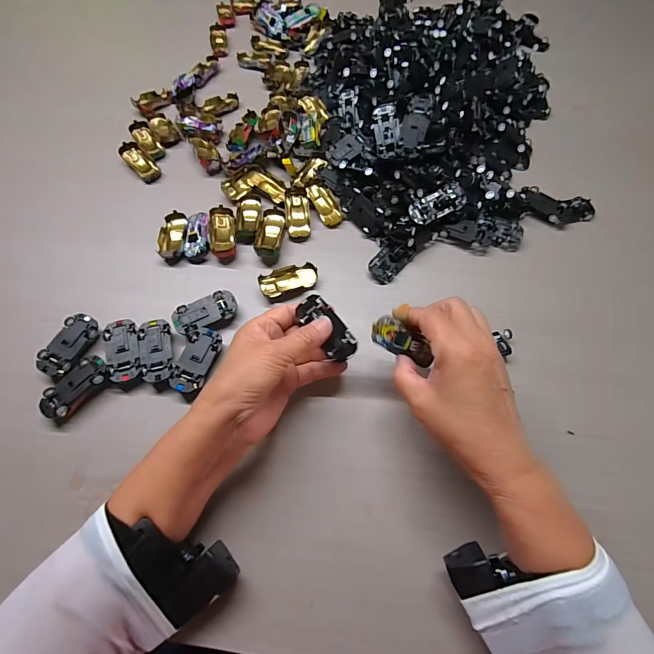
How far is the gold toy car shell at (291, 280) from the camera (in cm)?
40.4
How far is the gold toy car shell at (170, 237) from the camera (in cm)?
43.5
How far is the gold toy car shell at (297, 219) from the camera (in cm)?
44.6
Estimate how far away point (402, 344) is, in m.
0.31
